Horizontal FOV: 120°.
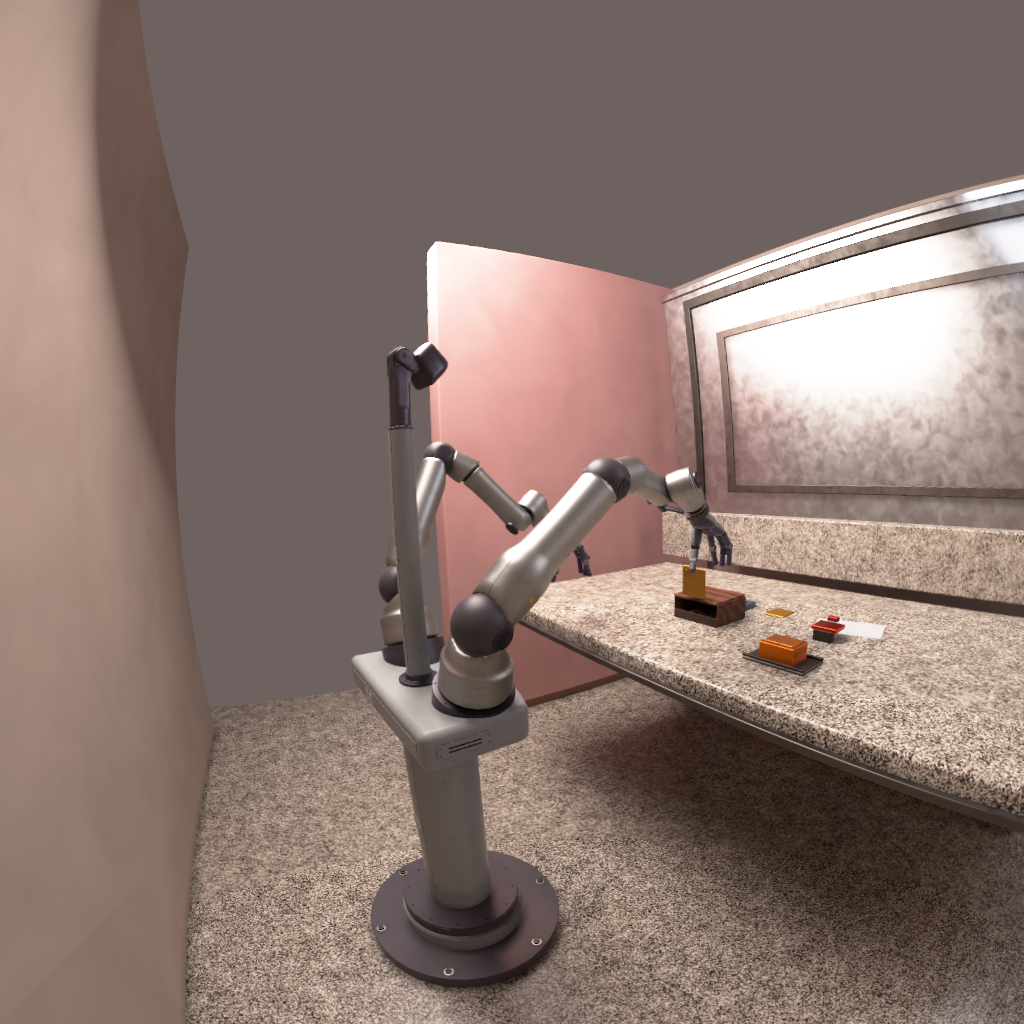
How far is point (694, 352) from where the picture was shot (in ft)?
8.033

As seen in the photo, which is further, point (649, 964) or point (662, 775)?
point (662, 775)

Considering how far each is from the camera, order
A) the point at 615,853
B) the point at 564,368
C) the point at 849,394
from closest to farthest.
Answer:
the point at 615,853, the point at 849,394, the point at 564,368

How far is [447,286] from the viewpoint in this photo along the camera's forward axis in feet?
7.223

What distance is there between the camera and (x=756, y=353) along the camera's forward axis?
6.891 ft

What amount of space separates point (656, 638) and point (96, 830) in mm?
1482

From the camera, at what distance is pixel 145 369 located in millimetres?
1455

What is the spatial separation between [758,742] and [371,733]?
1873 mm

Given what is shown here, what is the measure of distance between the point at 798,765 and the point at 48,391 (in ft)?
8.998

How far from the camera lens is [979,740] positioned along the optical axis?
1.583ft

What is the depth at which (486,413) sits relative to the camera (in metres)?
2.326

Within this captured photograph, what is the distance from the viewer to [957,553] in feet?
3.892

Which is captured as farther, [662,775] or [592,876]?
[662,775]

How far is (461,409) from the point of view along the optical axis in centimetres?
226.7

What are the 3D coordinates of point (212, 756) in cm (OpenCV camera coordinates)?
(-144.6, 118.0, 184.4)

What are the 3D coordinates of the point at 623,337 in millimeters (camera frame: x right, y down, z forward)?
(654, -1024, 2692)

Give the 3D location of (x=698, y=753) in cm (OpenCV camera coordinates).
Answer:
(82.5, 106.9, 187.3)

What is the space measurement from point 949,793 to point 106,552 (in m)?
1.955

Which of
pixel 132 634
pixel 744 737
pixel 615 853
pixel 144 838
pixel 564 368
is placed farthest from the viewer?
pixel 564 368

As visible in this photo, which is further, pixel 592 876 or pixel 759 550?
pixel 759 550

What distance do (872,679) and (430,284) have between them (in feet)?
7.852

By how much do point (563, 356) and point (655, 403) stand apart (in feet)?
2.258

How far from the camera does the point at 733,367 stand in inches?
88.26
